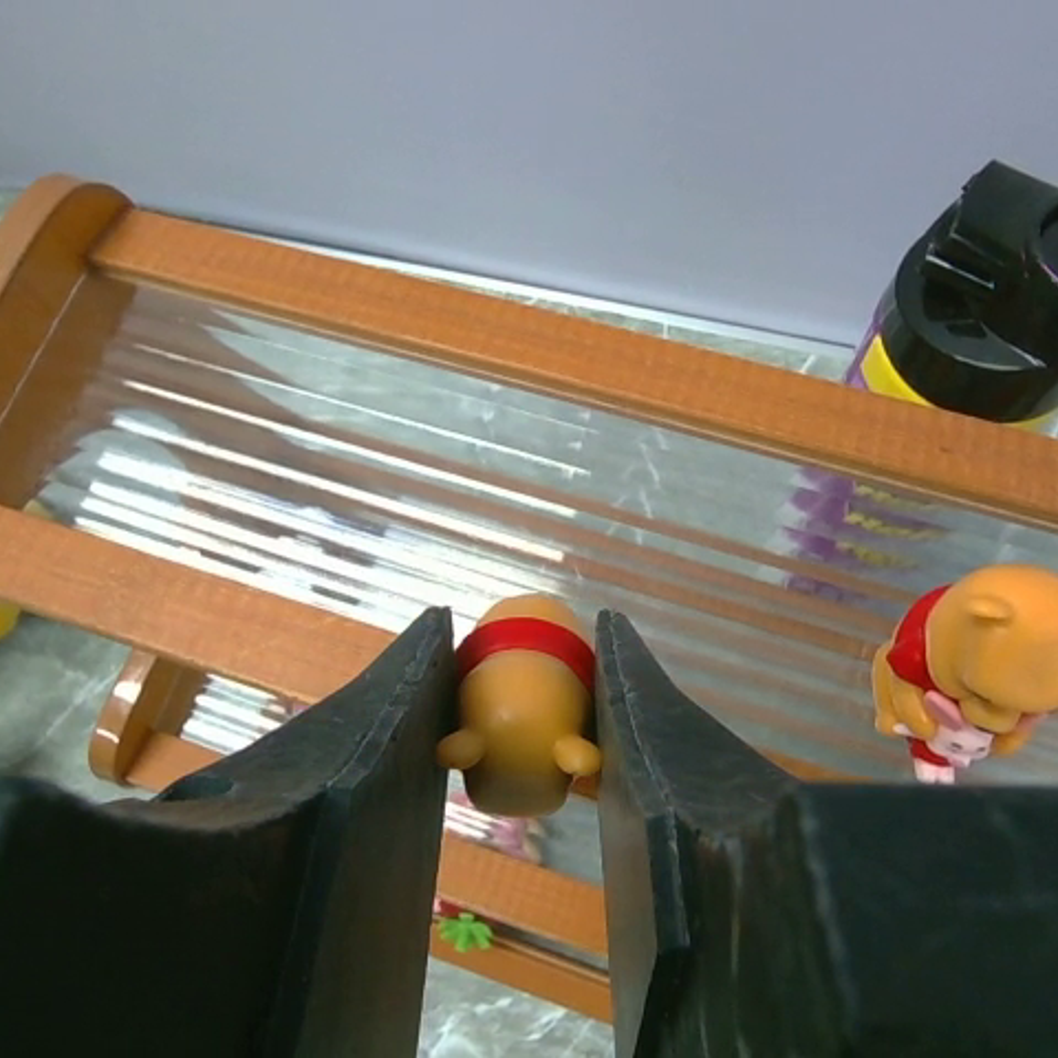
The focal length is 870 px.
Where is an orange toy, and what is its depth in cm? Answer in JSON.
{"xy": [995, 640], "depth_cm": 13.5}
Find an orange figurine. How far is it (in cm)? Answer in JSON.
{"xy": [521, 748], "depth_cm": 12.3}
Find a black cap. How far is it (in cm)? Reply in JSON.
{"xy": [1015, 296], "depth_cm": 22.9}
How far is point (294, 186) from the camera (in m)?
0.541
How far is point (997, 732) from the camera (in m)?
0.149
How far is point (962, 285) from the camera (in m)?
0.240
